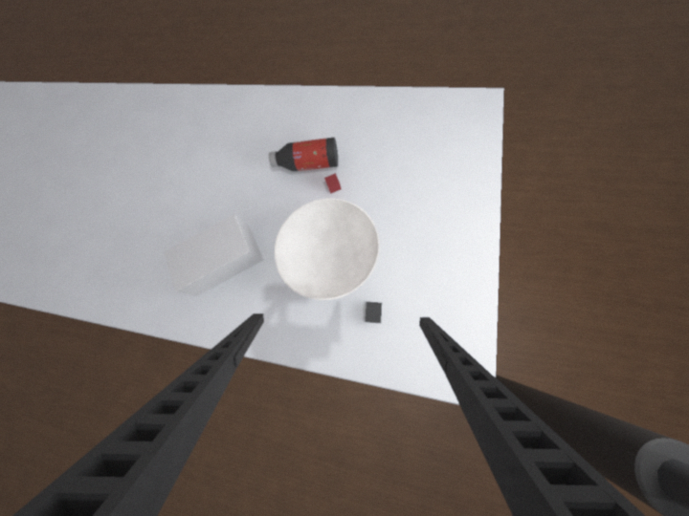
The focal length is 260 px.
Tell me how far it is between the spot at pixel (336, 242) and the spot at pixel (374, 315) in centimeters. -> 15.1 cm
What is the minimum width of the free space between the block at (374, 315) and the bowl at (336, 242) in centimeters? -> 3.4 cm
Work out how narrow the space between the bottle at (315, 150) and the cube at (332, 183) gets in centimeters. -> 1.7 cm
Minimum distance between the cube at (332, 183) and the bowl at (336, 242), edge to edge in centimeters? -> 5.1 cm
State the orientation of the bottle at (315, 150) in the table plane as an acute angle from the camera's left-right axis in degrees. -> 2 degrees
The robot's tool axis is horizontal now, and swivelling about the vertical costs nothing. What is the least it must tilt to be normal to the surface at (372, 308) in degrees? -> 90 degrees
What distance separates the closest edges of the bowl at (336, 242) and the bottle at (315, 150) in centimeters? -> 9.3 cm
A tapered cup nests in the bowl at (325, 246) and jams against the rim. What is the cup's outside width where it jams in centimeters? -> 17.0 cm
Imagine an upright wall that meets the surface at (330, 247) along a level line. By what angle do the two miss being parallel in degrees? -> 90 degrees
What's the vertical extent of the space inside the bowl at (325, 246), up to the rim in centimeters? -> 5.5 cm
